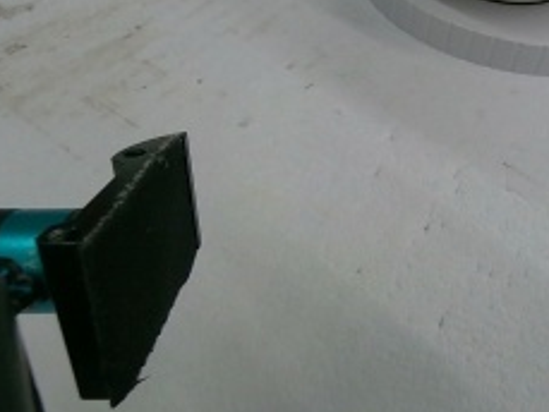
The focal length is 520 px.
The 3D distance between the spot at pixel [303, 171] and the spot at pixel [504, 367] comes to 9.0 centimeters.
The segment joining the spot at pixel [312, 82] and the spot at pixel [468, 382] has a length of 13.0 centimeters.
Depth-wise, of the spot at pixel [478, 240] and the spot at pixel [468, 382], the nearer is the spot at pixel [468, 382].
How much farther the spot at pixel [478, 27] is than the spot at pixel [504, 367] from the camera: 7.4 centimeters.
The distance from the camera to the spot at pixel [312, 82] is 21.2 centimeters.
